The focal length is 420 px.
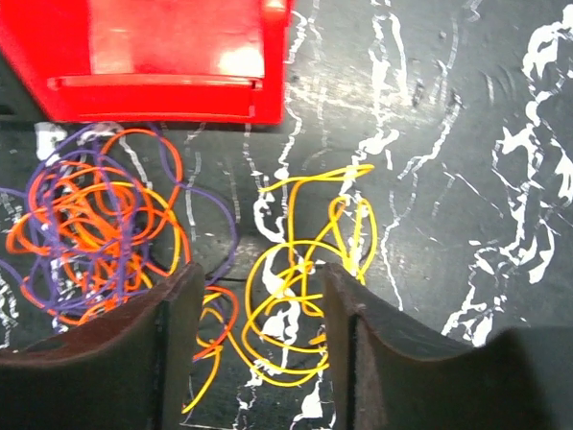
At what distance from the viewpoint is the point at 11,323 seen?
0.266 metres

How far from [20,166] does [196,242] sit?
115mm

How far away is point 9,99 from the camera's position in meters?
0.201

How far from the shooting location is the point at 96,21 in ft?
0.752

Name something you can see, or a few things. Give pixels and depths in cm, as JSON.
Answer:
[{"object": "red bin", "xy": [153, 46], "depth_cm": 23.3}]

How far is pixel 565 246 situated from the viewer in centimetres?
25.4

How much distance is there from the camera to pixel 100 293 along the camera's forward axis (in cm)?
24.9

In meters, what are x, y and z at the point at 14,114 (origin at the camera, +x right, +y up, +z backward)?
(-0.140, 0.051, -0.211)

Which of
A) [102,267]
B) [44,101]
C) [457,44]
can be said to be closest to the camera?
[44,101]

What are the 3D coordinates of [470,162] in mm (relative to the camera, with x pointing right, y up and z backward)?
(109, 31, -247)

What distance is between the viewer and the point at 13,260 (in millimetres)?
259

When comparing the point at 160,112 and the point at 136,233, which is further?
the point at 136,233

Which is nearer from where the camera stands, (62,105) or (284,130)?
(62,105)

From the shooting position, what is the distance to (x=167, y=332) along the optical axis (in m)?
0.098

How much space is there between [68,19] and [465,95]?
0.711 ft

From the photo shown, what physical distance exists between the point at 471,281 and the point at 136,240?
0.209 metres

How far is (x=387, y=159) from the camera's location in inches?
9.71

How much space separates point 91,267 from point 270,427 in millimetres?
158
